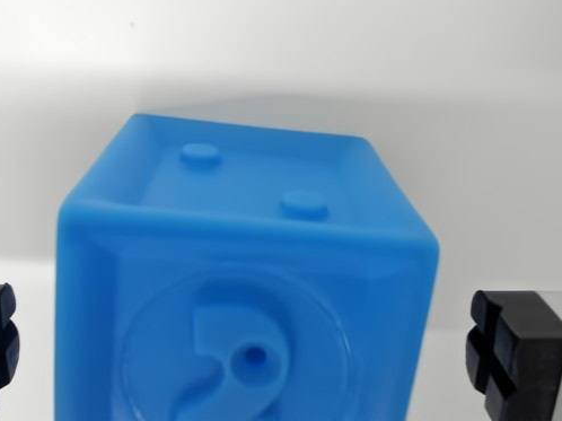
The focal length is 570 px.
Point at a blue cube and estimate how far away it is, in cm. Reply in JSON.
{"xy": [247, 269], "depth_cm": 8.4}
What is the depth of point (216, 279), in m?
0.084
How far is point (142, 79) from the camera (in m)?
0.126
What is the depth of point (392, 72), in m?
0.125
